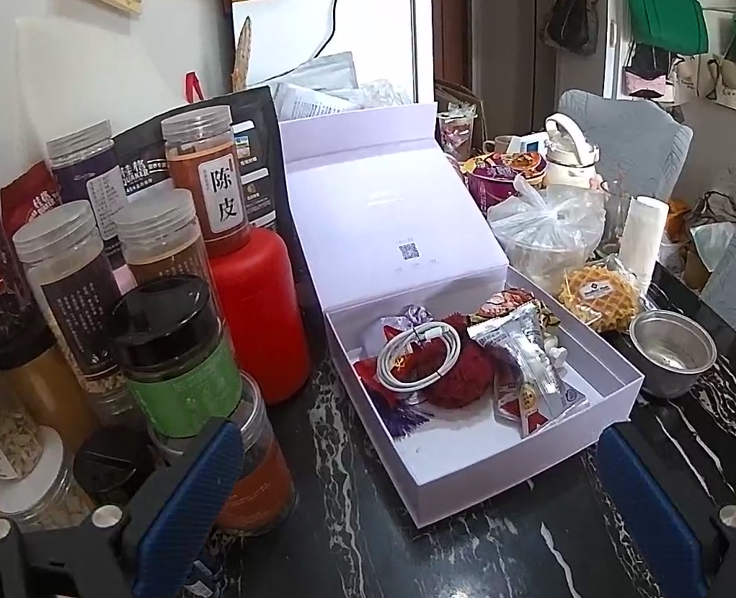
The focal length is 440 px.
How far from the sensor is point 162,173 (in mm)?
390

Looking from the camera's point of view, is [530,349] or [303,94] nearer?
[530,349]

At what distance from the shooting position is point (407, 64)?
1.042 m

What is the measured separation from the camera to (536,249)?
0.475 metres

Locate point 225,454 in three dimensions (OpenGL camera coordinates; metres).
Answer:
(-0.038, -0.040, -0.108)

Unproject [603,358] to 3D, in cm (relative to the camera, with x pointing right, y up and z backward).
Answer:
(22.1, -5.7, -37.3)

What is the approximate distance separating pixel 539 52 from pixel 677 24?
1438mm

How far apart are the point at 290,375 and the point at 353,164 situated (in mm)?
284

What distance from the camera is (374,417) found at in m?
0.339

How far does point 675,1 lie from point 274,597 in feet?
7.751

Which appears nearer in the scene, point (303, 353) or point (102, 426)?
point (102, 426)

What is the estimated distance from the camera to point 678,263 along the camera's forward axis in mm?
1711

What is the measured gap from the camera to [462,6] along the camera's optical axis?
3293 mm

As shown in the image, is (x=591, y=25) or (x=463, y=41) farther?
(x=463, y=41)

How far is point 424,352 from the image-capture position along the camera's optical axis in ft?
1.311

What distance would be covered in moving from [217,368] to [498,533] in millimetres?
232

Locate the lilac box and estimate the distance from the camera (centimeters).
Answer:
(491, 485), 30.7 centimeters

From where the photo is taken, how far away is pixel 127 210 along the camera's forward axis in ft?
0.878
